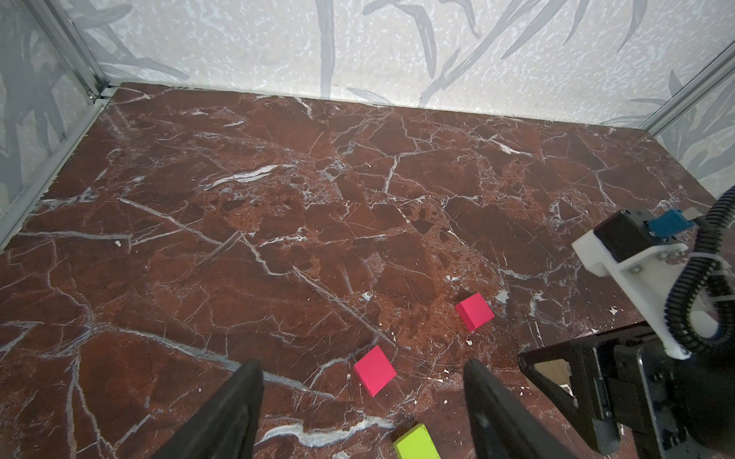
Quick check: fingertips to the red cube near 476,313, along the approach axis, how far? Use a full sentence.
The forward distance from the fingertips along the gripper's axis to the red cube near 476,313 is 6.2in.
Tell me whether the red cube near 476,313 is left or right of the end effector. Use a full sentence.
In this image, the red cube near 476,313 sits on the gripper's right.
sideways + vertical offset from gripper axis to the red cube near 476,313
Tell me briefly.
Shift 5.0in to the right and 4.8in down.
